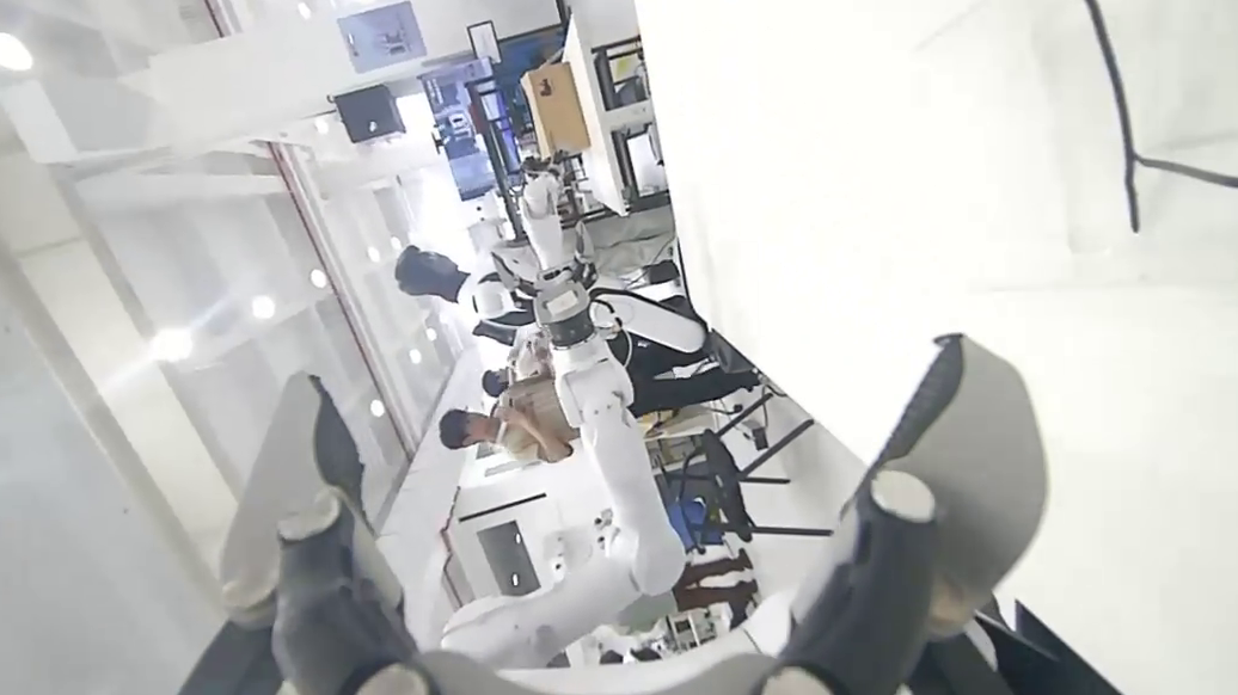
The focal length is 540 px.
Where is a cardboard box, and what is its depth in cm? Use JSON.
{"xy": [549, 87], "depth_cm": 176.1}
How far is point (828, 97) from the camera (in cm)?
33.5
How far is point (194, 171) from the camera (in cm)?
367.2
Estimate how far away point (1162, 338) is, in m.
0.177
